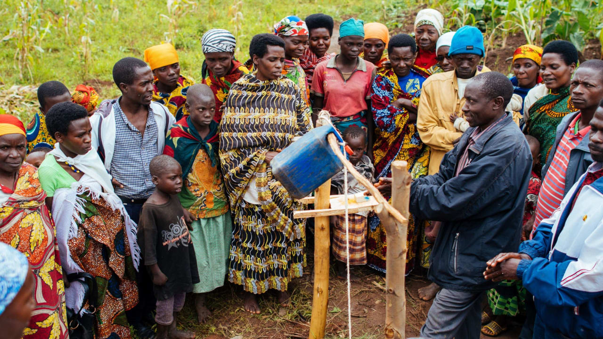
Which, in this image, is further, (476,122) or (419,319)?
(419,319)

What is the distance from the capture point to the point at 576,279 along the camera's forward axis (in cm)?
214

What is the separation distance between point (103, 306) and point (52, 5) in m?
9.10

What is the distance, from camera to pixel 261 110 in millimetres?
3799

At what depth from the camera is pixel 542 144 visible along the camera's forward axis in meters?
3.88

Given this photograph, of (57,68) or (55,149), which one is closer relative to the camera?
(55,149)

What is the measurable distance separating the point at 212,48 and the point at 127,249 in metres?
1.92

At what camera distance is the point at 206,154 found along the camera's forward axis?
385 centimetres

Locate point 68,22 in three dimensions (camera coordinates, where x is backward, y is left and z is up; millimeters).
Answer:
(-8828, 4585, 2883)

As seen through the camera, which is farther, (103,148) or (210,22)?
(210,22)

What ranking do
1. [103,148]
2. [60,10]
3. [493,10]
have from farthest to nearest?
[60,10] > [493,10] > [103,148]

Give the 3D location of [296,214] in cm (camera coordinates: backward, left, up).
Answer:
(-238, 3, -24)

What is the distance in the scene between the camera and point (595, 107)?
308 centimetres

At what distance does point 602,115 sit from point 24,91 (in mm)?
7741

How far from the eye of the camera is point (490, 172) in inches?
110

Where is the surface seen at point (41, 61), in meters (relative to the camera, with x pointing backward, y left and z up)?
(-7.98, 4.62, 1.91)

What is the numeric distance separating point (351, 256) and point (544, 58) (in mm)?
2493

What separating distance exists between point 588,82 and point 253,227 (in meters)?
2.76

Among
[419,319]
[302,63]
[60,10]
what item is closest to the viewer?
[419,319]

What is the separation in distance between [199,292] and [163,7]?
8616 millimetres

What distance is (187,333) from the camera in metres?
3.75

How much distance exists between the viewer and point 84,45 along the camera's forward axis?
7.92 meters

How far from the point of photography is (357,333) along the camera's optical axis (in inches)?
156
